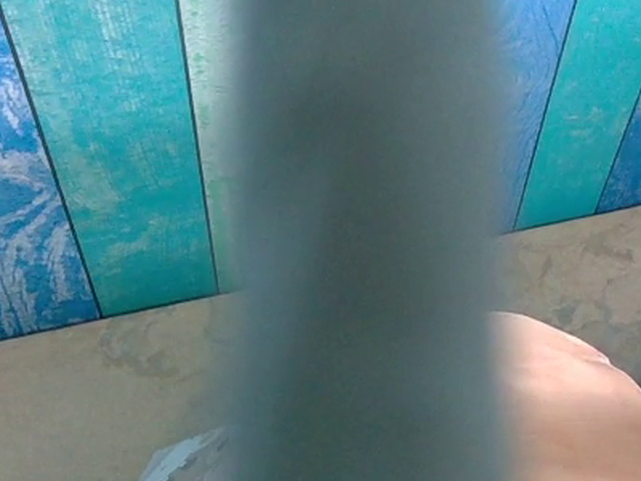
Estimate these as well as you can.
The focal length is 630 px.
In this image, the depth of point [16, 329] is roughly 19.7 in.
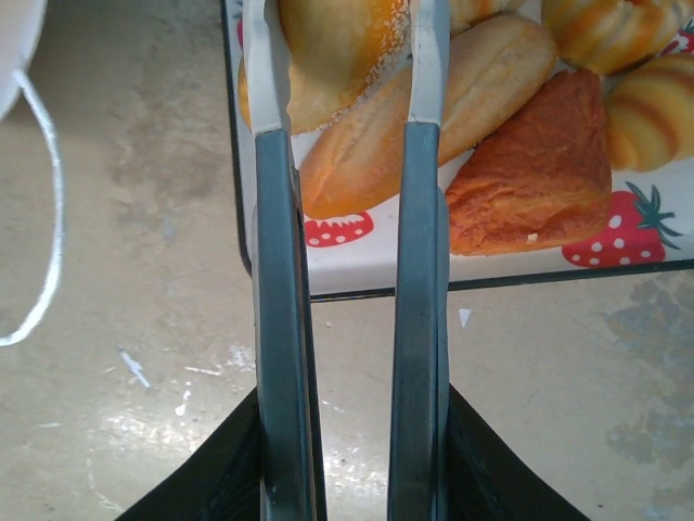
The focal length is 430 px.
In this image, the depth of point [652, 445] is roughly 11.9 in.
